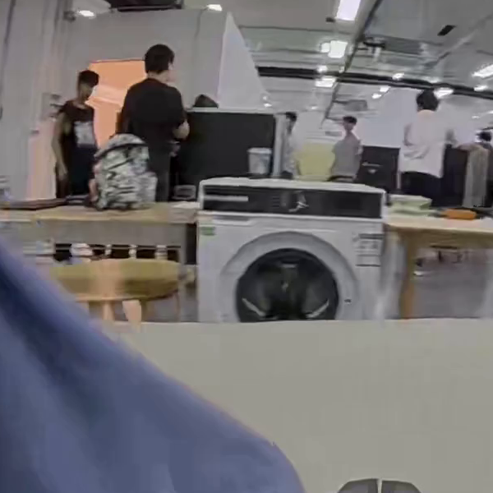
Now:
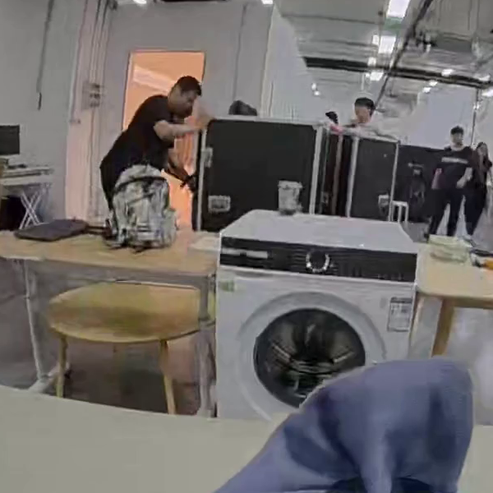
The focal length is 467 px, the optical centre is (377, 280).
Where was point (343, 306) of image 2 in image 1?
[316, 243]
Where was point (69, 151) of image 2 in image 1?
[29, 161]
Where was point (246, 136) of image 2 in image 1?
[210, 127]
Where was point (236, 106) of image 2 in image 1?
[199, 99]
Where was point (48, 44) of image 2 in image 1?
[8, 56]
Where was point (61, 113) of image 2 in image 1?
[20, 125]
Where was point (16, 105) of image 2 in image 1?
out of view
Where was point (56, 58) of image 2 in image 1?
[16, 70]
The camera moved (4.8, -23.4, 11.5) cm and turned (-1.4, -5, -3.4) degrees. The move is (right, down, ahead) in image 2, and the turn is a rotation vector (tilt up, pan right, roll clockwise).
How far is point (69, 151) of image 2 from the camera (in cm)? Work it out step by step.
In image 1: (29, 161)
Lens distortion: too large to triangulate
Depth by eye ≈ 501.9 cm
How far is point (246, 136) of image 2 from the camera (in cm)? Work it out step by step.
In image 1: (210, 127)
Lens distortion: too large to triangulate
Depth by eye ≈ 295.4 cm
